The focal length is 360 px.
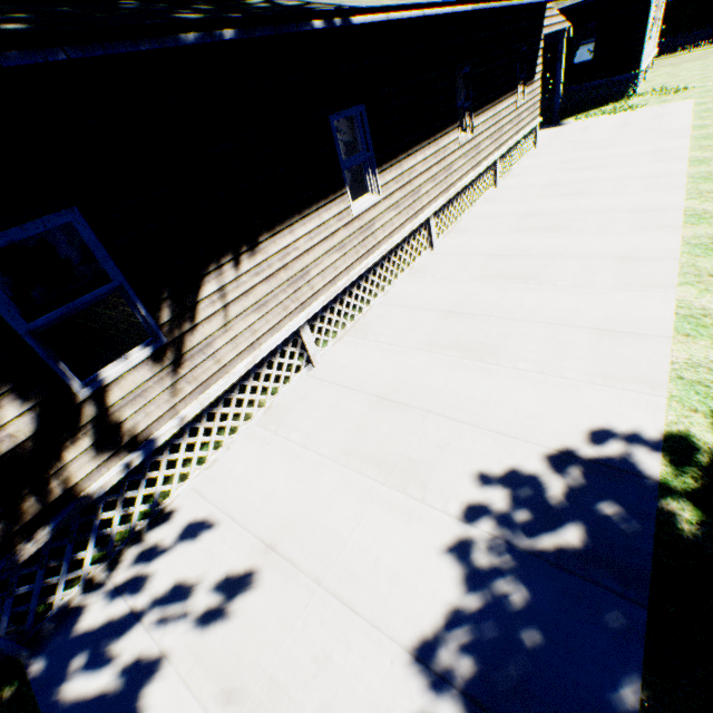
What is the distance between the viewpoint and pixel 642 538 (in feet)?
10.6

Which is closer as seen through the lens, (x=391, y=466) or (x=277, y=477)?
(x=391, y=466)

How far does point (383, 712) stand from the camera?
8.99 feet

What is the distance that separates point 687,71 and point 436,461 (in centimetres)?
2999

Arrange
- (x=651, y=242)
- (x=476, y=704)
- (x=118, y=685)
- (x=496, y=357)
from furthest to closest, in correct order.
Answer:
(x=651, y=242) > (x=496, y=357) > (x=118, y=685) > (x=476, y=704)

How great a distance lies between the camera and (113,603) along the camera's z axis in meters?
3.96

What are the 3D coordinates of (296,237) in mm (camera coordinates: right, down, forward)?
(-938, -1867, 5609)

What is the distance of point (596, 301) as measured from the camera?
238 inches

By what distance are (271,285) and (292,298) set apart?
474mm

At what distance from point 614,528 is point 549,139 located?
1785cm

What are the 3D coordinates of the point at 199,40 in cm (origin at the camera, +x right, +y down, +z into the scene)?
(-125, -252, 285)

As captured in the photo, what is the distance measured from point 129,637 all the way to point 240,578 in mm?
1177

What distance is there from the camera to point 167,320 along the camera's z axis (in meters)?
4.26

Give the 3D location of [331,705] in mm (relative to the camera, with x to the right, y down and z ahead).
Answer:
(-200, 2786, 2844)

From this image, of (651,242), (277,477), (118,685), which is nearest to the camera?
(118,685)

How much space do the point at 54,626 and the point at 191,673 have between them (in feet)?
6.32

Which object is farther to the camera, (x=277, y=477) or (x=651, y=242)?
(x=651, y=242)

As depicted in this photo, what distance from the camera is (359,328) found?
23.8 feet

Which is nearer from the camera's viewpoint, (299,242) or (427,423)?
(427,423)

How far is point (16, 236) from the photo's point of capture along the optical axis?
3.10m

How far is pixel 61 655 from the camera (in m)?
3.65

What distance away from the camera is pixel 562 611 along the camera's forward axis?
9.70 ft

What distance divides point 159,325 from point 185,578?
9.44ft
